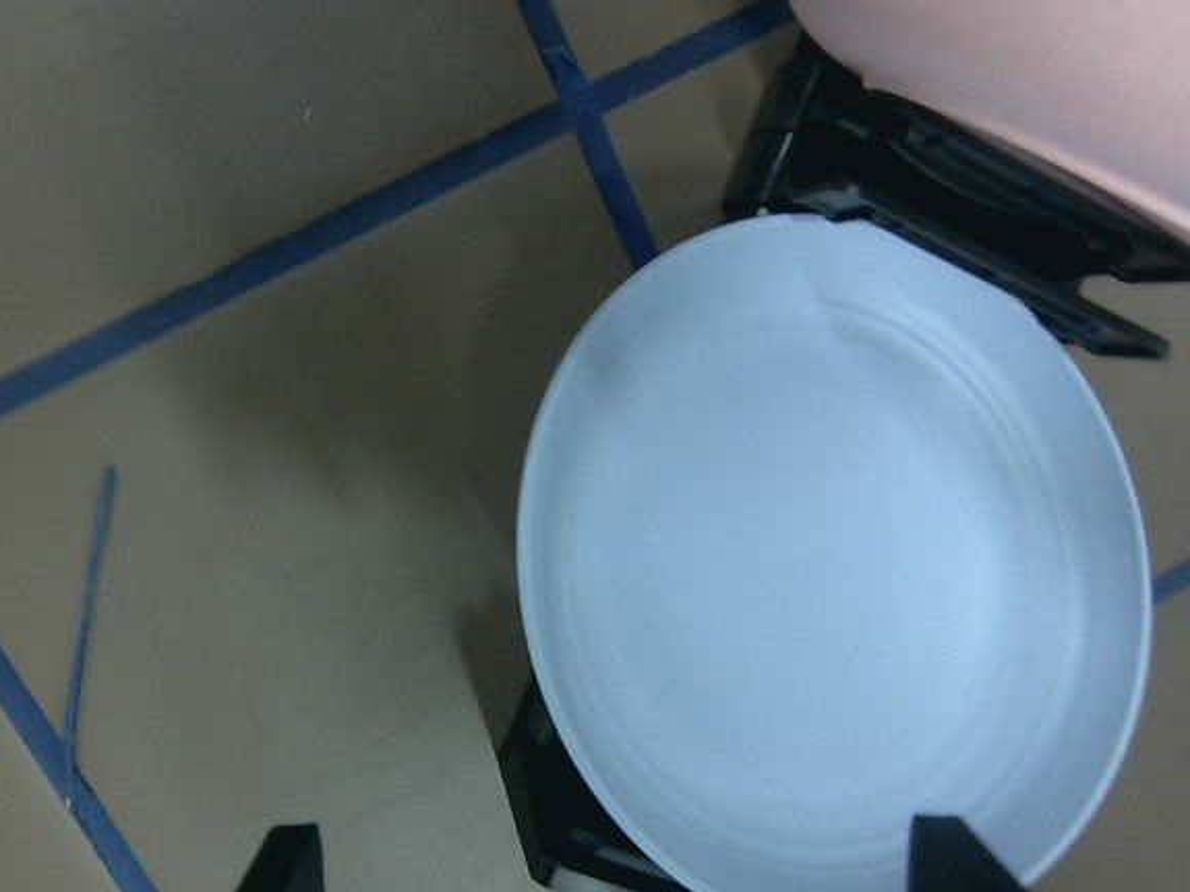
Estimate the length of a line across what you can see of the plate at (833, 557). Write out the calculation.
Actual size ≈ 18.6 cm
Opposite edges: (548, 704), (1116, 442)
Apparent size = √((1116 - 548)² + (704 - 442)²) = 626 px
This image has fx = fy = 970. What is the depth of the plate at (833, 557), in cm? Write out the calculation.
Distance from the camera = focal length × actual size / apparent size = 970 × 18.6 / 626 = 28.8 cm
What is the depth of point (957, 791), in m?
0.298
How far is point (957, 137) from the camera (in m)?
0.255
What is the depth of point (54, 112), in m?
0.278
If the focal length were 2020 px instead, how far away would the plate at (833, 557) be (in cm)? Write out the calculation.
Distance from the camera = focal length × actual size / apparent size = 2020 × 18.6 / 626 = 60.0 cm
